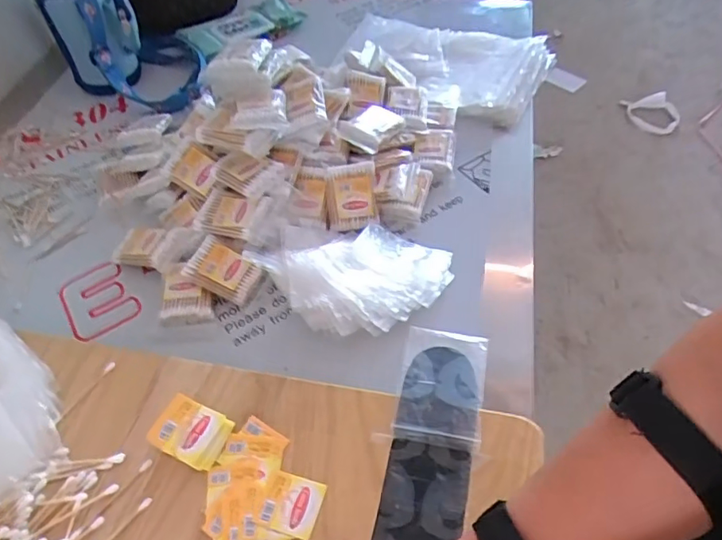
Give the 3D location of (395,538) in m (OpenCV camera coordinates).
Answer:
(0.024, 0.185, 0.367)

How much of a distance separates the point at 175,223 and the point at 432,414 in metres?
0.374

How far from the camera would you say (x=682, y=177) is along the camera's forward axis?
131.8 cm

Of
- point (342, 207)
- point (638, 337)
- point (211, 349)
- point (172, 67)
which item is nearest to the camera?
point (211, 349)

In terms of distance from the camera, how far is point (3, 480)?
39.8 centimetres

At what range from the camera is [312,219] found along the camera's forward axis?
0.607m

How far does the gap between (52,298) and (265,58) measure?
36.1 centimetres

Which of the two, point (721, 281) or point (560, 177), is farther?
point (560, 177)

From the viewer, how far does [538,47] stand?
793mm

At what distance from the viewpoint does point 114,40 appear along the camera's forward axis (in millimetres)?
769

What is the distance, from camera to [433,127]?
2.330 ft

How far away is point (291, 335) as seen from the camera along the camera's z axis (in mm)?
524

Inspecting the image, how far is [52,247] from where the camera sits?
0.631 meters

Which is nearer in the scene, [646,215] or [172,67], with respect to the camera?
[172,67]

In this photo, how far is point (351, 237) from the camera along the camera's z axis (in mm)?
600

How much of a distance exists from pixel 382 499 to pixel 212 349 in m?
0.243

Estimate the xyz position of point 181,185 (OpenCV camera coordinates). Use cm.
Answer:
(-20.9, -9.9, 62.4)

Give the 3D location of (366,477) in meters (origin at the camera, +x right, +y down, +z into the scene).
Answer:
(0.004, 0.155, 0.398)

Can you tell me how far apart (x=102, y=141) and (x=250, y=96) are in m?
0.278

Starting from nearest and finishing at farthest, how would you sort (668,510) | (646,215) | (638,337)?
(668,510), (638,337), (646,215)

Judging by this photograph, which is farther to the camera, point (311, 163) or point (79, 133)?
point (79, 133)

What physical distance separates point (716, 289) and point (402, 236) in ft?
2.668

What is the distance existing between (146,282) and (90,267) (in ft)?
0.259
